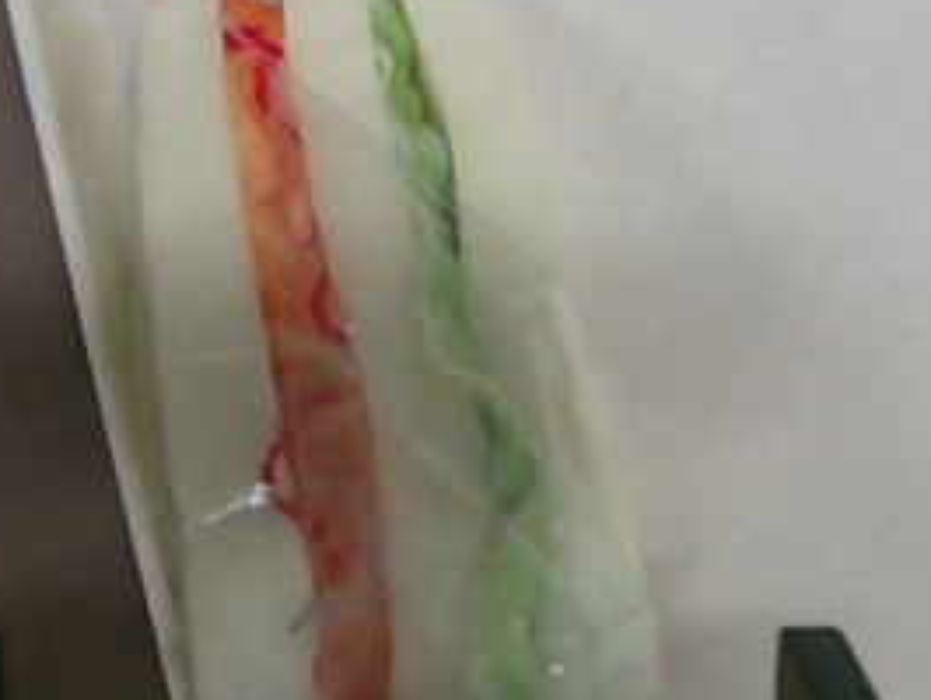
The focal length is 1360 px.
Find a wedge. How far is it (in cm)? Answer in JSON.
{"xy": [400, 495], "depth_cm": 14.6}
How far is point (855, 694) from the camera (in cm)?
13.0
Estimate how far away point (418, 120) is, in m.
0.19
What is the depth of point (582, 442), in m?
0.16
